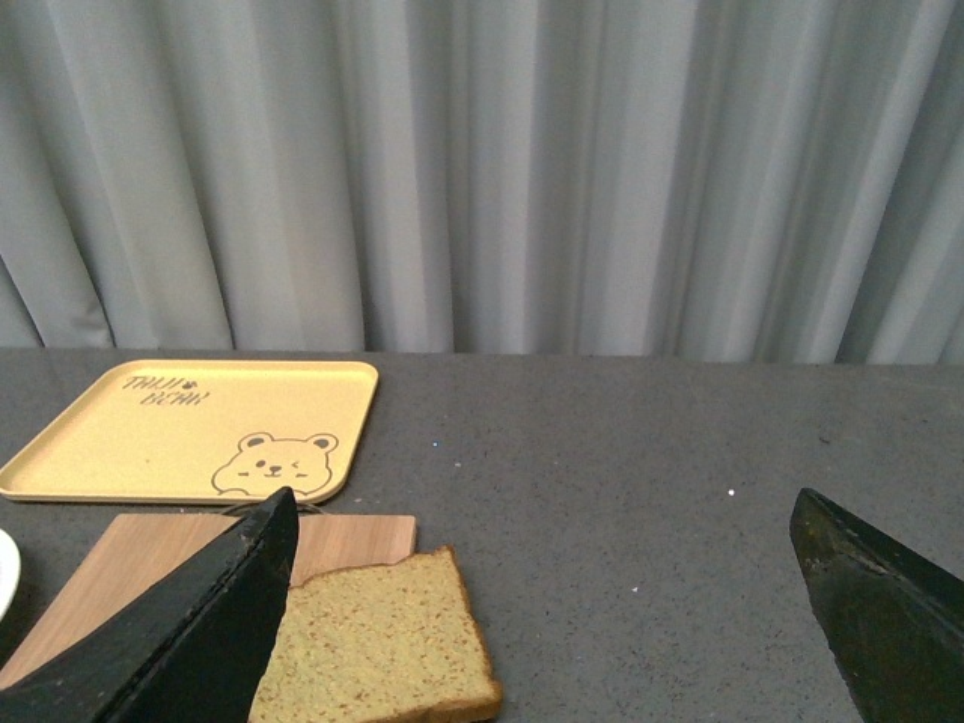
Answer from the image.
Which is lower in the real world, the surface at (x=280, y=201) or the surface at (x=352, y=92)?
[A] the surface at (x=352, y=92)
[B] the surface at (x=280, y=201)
[B]

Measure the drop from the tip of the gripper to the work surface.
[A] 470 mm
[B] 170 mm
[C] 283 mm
[C]

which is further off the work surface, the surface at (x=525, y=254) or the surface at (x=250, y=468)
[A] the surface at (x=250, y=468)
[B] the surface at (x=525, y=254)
[B]

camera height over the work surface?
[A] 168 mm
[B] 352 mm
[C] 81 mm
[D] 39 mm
[B]

